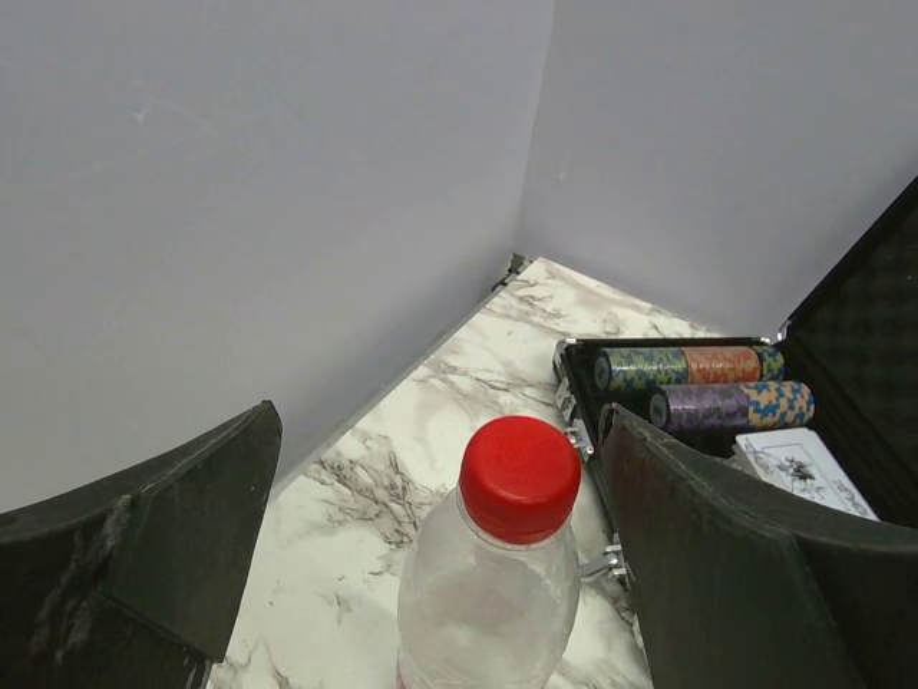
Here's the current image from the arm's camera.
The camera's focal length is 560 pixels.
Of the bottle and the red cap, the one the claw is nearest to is the red cap.
